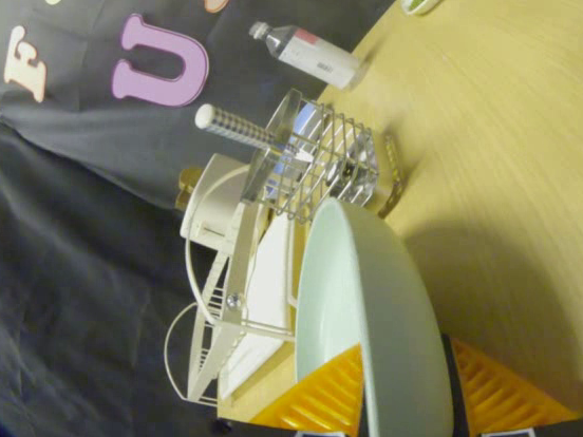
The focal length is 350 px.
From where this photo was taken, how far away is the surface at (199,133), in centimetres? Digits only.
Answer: 101.2
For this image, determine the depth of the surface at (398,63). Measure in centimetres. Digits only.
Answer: 33.6
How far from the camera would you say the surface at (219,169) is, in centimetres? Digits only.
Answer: 69.8
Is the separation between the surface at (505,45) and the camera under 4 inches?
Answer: No
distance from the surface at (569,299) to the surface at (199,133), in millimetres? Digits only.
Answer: 1052
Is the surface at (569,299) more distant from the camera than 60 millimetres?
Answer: Yes
